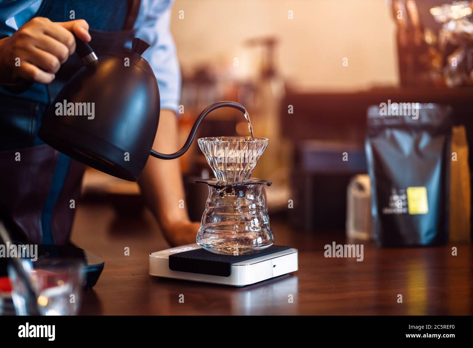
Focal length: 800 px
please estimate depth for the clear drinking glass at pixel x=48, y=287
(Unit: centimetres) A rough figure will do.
87
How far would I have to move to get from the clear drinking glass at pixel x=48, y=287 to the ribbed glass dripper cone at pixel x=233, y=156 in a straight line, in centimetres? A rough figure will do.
34
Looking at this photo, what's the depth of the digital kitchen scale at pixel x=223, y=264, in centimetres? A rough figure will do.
104
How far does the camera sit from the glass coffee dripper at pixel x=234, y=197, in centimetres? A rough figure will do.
111
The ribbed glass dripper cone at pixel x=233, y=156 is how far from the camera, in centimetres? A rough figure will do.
110
